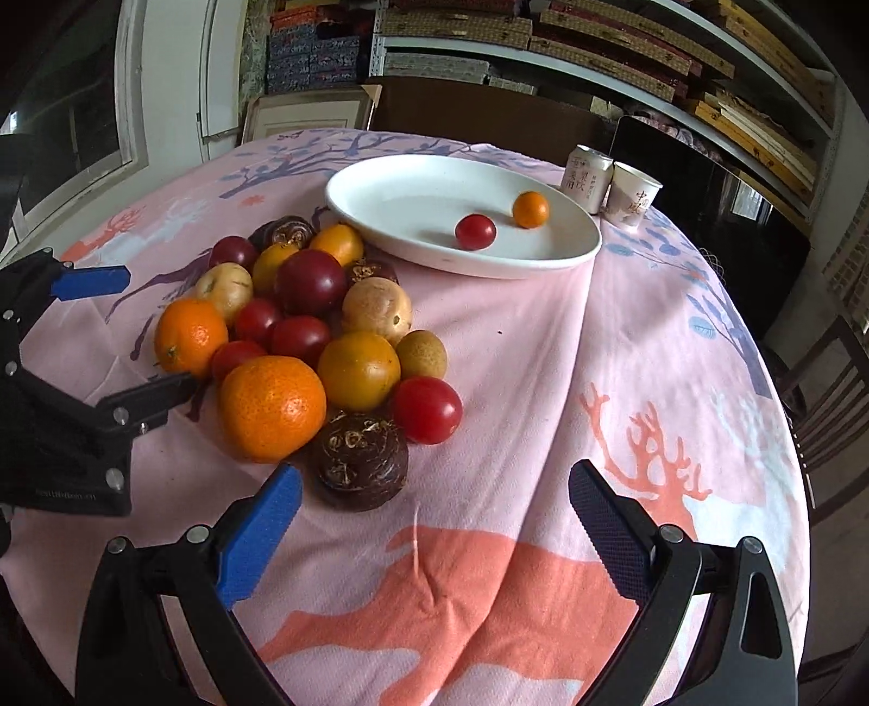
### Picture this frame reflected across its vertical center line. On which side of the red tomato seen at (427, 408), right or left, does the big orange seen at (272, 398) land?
Right.

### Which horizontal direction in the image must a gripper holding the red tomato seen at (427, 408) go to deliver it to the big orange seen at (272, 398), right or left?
Left.

